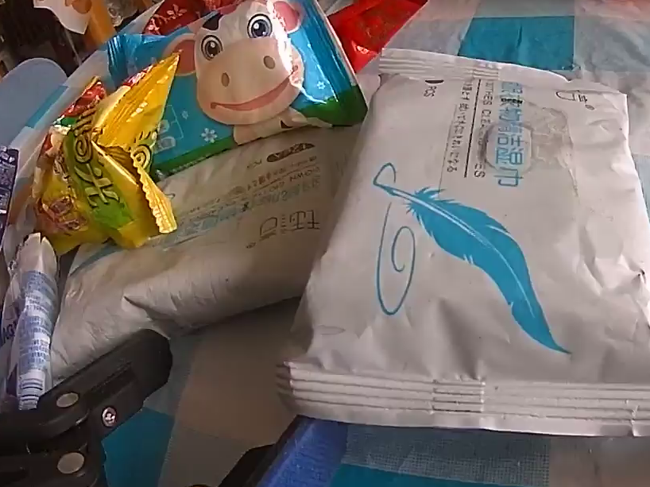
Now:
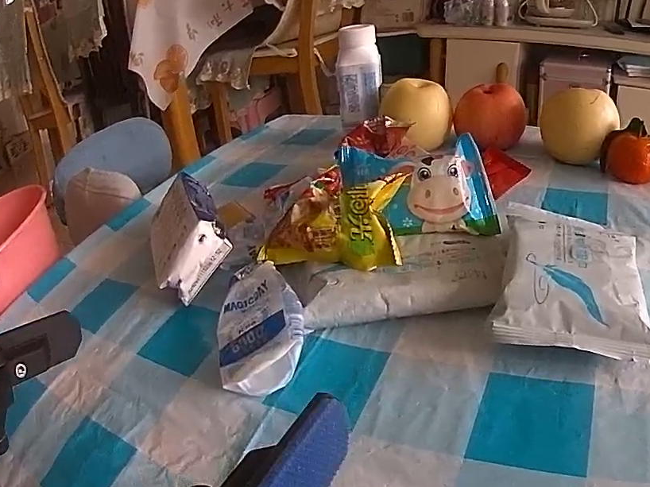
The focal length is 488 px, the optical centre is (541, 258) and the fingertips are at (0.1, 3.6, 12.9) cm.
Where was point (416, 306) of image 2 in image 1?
[184, 313]
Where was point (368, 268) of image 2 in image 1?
[135, 246]
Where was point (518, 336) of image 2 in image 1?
[347, 401]
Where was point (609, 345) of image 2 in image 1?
[571, 400]
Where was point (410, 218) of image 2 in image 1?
[211, 127]
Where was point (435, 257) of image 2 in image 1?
[244, 194]
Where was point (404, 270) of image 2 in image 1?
[181, 238]
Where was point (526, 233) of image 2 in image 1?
[393, 113]
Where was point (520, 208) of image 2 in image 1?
[407, 58]
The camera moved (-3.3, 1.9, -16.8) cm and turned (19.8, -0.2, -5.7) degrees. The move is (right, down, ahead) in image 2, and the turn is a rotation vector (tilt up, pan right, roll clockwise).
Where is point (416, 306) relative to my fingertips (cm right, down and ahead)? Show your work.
In image 1: (184, 313)
Lens distortion: too large to triangulate
Depth by eye ≈ 27.3 cm
Right of the camera ≈ -7.2 cm
Down from the camera ≈ 2.8 cm
From the fingertips = (right, down, depth) - fingertips = (-7.2, 2.8, 27.3) - (0.1, 3.6, 12.9) = (-7.3, -0.8, 14.4) cm
Is that point where the fingertips would close? no
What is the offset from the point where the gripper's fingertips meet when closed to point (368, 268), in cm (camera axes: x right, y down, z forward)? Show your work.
In image 1: (135, 246)
Lens distortion: too large to triangulate
Depth by eye ≈ 29.2 cm
Right of the camera ≈ -10.9 cm
Down from the camera ≈ 0.7 cm
From the fingertips = (right, down, depth) - fingertips = (-10.9, 0.7, 29.2) - (0.1, 3.6, 12.9) = (-11.0, -2.9, 16.3) cm
Is that point where the fingertips would close? no
